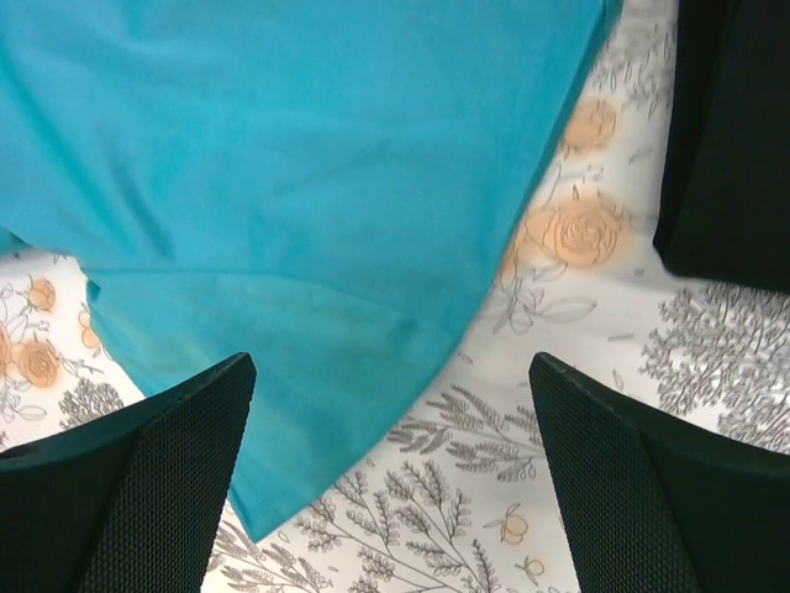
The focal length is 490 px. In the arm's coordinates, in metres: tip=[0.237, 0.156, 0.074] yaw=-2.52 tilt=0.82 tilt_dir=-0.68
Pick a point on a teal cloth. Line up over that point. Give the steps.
Teal cloth: pixel (291, 182)
Spot straight below the gripper: (430, 336)
Offset right in the picture ≈ -0.059 m
Offset up in the picture ≈ 0.066 m
Picture right, in the arm's axes = (cos(yaw), sin(yaw)) = (cos(-2.52), sin(-2.52)) = (-0.813, -0.582)
Picture up, in the arm's axes = (-sin(yaw), cos(yaw)) = (0.582, -0.813)
Move = offset right · picture right + offset up · picture up = -0.059 · (-0.813, -0.582) + 0.066 · (0.582, -0.813) = (0.086, -0.019) m
Goal = tip + move = (0.237, 0.156) + (0.086, -0.019) = (0.323, 0.137) m
Length of the move = √(0.086² + (-0.019)²) = 0.088 m
Lined up to begin with (within 0.02 m)? 0.088 ≥ 0.02, so no
